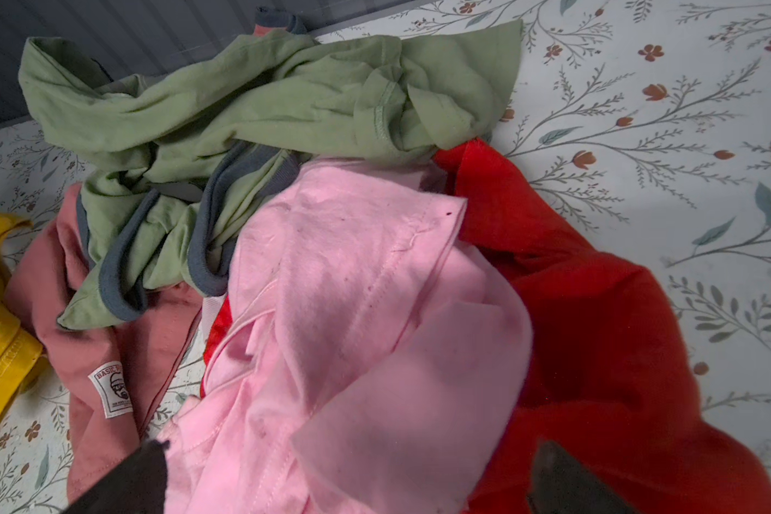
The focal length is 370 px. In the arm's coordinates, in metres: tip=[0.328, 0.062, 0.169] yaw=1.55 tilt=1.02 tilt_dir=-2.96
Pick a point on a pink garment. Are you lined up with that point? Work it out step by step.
Pink garment: at (327, 456)
Where the gripper would land if it went straight down: (378, 464)
Gap right in the image ≈ -0.018 m
Gap up in the image ≈ 0.003 m
Image right, in the arm's axes = (cos(yaw), sin(yaw)) = (cos(1.55), sin(1.55)) = (0.021, 1.000)
Image up, in the arm's axes = (-sin(yaw), cos(yaw)) = (-1.000, 0.021)
Move = gap right × image right + gap up × image up = -0.018 × (0.021, 1.000) + 0.003 × (-1.000, 0.021) = (-0.003, -0.018) m
Target = tip + move = (0.328, 0.062) + (-0.003, -0.018) = (0.325, 0.044) m
Length of the move = √((-0.003)² + (-0.018)²) = 0.018 m
Lined up (within 0.02 m)? 0.018 < 0.02, so yes
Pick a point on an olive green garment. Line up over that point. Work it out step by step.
Olive green garment: at (386, 100)
Where the gripper would land if it went straight down: (378, 464)
Gap right in the image ≈ 0.006 m
Gap up in the image ≈ 0.211 m
Image right, in the arm's axes = (cos(yaw), sin(yaw)) = (cos(1.55), sin(1.55)) = (0.021, 1.000)
Image up, in the arm's axes = (-sin(yaw), cos(yaw)) = (-1.000, 0.021)
Move = gap right × image right + gap up × image up = 0.006 × (0.021, 1.000) + 0.211 × (-1.000, 0.021) = (-0.211, 0.010) m
Target = tip + move = (0.328, 0.062) + (-0.211, 0.010) = (0.117, 0.072) m
Length of the move = √((-0.211)² + 0.010²) = 0.211 m
Lined up to begin with (within 0.02 m)? 0.211 ≥ 0.02, so no
